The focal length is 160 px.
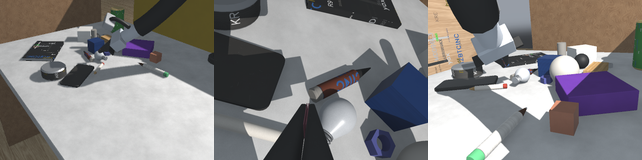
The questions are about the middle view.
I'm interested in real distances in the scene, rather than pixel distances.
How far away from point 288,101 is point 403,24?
11.30 inches

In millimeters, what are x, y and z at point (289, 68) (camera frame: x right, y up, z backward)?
(-37, 13, -186)

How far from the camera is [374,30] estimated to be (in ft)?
0.909

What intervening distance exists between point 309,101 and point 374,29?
7.42 inches

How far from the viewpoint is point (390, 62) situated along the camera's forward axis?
0.250 m

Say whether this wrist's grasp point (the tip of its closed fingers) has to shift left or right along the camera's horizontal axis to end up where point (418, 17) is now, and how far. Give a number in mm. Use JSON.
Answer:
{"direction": "right", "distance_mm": 230}

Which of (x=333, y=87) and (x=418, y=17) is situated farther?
(x=418, y=17)

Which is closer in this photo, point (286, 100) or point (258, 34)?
point (286, 100)

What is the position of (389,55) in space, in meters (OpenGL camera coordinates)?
(0.112, 0.040, -0.258)

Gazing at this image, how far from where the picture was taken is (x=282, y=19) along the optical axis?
21.9 cm

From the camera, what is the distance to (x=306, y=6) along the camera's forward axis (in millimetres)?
248

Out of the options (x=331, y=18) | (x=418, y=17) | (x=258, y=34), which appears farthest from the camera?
(x=418, y=17)

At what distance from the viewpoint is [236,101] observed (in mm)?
143

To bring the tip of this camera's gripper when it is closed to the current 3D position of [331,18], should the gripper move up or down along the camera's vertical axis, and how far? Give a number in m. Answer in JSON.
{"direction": "up", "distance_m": 0.121}

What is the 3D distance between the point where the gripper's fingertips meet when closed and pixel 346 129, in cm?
4.7

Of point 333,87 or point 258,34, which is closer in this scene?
point 333,87

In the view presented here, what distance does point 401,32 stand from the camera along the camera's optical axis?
303mm

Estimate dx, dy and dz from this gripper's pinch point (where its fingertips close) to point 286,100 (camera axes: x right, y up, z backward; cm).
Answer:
(-2.7, 0.0, -5.2)

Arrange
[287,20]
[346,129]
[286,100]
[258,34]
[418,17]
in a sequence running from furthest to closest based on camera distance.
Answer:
[418,17] > [287,20] > [258,34] > [286,100] > [346,129]

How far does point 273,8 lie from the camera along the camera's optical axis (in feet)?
0.734

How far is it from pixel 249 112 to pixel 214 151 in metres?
0.039

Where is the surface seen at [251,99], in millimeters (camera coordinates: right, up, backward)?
(-66, -18, -148)

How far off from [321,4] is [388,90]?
166 mm

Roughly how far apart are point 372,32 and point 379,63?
6.5cm

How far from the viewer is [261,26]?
202mm

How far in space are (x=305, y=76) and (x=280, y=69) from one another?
3.1cm

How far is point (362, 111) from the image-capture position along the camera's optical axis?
0.191 metres
